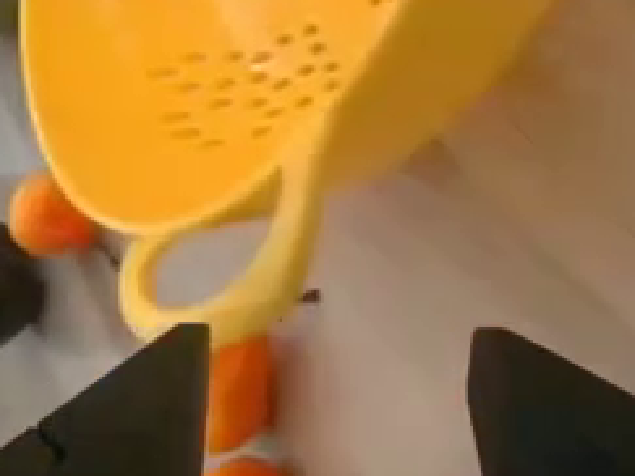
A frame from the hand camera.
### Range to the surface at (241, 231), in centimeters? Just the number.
25

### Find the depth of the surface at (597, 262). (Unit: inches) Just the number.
6

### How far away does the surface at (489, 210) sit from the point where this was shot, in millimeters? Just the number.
181

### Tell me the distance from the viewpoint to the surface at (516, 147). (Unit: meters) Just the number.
0.18

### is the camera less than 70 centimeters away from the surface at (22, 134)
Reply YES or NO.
YES

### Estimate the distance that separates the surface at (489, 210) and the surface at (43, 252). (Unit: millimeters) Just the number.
193

